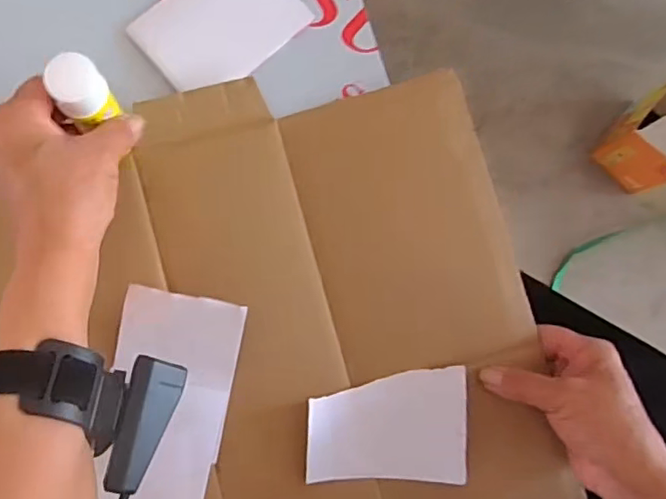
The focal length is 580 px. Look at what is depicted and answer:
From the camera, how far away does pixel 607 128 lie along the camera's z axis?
949 millimetres

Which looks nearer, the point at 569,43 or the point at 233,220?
the point at 233,220

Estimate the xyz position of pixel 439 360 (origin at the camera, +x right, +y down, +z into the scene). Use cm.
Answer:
(7.2, 7.7, 40.6)

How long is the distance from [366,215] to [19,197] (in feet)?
0.73

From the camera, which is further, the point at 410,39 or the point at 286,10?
the point at 410,39

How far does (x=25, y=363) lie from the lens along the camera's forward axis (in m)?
0.26

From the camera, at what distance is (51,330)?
0.861ft

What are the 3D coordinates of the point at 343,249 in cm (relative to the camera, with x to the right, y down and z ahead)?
(0.6, 0.1, 41.2)

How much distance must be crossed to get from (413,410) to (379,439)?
31 millimetres

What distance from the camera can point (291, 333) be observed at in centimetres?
40.3

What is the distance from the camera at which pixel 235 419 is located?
386 mm

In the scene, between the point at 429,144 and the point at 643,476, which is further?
the point at 429,144

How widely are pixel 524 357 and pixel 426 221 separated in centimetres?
11.4

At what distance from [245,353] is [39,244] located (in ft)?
0.54

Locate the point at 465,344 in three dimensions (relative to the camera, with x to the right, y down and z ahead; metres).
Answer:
(0.089, 0.066, 0.405)

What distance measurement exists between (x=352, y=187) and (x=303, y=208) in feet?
0.12

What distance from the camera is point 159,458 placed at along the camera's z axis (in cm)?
37.2

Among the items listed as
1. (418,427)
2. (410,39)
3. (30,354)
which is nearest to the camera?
(30,354)

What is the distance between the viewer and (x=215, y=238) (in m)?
0.41

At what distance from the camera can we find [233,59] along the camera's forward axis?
42.4cm

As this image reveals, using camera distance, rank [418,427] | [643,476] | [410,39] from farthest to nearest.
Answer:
1. [410,39]
2. [418,427]
3. [643,476]

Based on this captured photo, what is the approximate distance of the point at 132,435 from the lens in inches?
11.21

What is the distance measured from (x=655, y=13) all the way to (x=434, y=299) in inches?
34.58
